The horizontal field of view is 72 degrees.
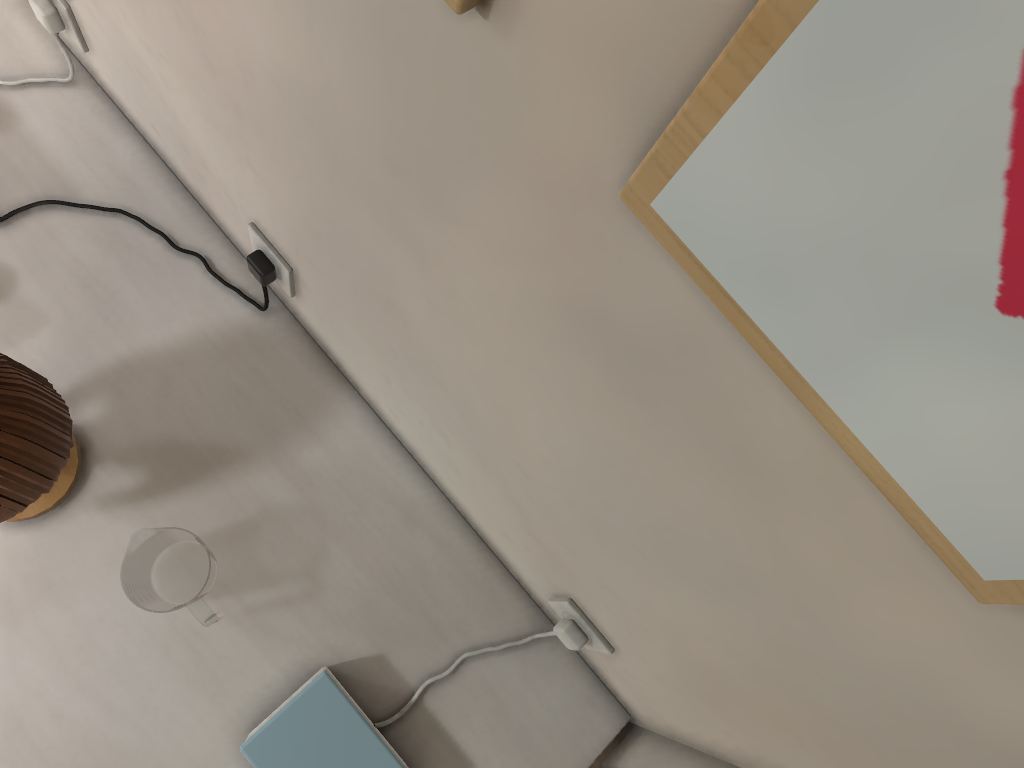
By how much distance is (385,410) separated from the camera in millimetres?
1001

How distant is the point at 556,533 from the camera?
754 millimetres

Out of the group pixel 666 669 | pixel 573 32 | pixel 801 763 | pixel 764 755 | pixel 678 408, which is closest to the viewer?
pixel 573 32

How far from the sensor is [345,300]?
2.657 feet

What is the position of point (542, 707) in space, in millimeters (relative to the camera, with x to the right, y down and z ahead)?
(43, 451, 988)

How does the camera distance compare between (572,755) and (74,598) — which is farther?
(572,755)

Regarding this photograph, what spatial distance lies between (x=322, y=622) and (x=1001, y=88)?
3.095 ft

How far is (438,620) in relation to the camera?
3.235ft

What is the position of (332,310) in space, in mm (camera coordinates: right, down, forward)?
(-223, -91, 881)

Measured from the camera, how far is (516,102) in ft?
1.175

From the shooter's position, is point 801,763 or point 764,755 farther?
point 764,755

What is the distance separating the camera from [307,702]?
2.828ft

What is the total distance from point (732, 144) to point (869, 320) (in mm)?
81

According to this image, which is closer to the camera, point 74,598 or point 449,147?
point 449,147

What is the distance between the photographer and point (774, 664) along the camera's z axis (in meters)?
0.543

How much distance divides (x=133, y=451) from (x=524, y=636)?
0.594 m

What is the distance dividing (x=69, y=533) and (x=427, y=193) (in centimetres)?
72.9

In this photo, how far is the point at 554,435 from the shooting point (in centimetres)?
59.1

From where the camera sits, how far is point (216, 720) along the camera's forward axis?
88.7cm

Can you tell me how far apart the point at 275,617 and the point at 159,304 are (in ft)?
1.543

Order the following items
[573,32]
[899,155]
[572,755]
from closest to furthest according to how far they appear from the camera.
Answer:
[899,155] < [573,32] < [572,755]

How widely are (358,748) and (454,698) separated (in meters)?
0.149

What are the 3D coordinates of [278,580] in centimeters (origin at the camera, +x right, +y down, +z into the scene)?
(-31.3, 26.4, 95.0)
